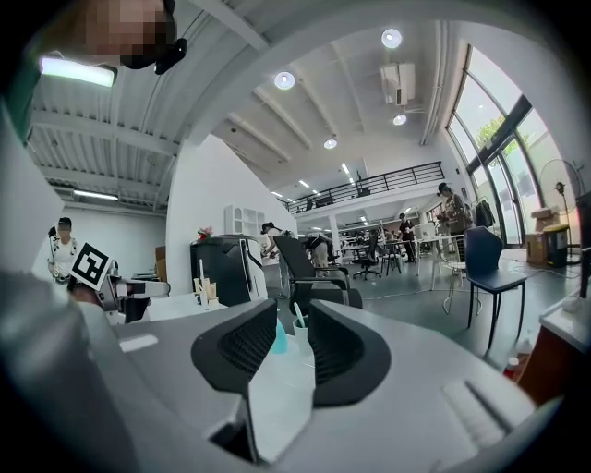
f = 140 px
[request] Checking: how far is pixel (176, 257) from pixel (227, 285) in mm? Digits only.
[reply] 637
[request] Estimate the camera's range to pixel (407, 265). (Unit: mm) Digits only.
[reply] 3102
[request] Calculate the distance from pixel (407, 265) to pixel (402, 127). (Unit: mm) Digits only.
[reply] 5430
